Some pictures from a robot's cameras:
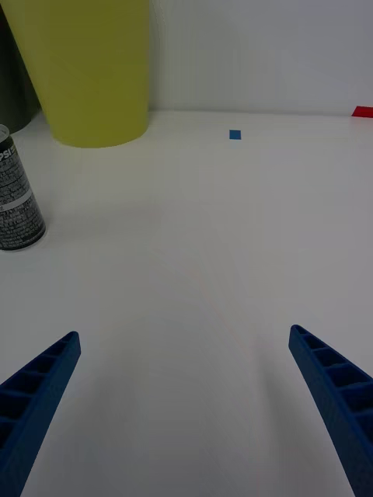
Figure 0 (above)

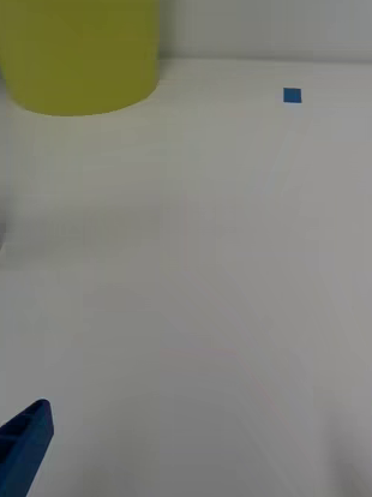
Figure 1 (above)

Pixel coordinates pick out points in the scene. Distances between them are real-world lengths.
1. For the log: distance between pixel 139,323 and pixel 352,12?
Approximately 481 millimetres.
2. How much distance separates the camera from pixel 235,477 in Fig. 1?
Approximately 197 millimetres.
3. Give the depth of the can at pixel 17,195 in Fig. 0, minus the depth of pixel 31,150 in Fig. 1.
-163 millimetres.
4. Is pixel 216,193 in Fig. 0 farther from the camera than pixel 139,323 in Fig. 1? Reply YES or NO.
YES.
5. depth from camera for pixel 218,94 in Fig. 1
Approximately 514 millimetres.
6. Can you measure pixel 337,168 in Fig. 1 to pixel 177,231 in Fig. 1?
Approximately 156 millimetres.
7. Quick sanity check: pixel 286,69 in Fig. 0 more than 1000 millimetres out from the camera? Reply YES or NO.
NO.
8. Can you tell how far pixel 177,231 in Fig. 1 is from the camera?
Approximately 332 millimetres.
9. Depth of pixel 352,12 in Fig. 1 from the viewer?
Approximately 552 millimetres.
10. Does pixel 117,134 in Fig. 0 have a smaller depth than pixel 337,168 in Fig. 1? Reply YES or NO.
NO.
